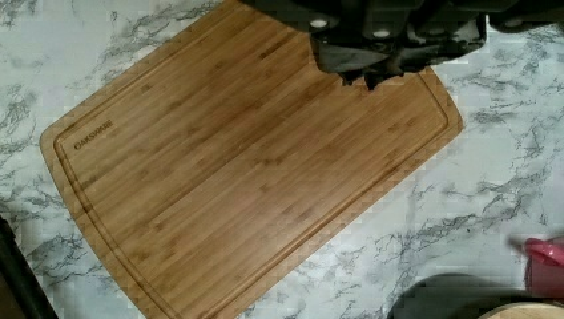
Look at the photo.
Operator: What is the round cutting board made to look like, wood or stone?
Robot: Wood, but it's rectangular, not round.
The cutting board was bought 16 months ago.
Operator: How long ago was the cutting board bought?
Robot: 16 months ago.
Operator: Depth estimate for pixel [504, 68], please. Answer in a sentence.
Robot: In this image, the depth of pixel [504, 68] is roughly 19.5 inches.
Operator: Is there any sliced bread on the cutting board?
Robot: No, there is no bread on the board.
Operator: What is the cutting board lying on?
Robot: A white and grey marble-patterned surface.
Operator: What is the Euclidean distance between the cutting board at pixel [253, 173] and pixel [475, 275]? Answer in a sentence.
Robot: The cutting board at pixel [253, 173] and pixel [475, 275] sit about 10.7 inches from each other.
Operator: I want to know how far the cutting board at pixel [253, 173] is from the camera. Answer in a sentence.
Robot: The distance from the camera to the cutting board at pixel [253, 173] is 18.0 inches.
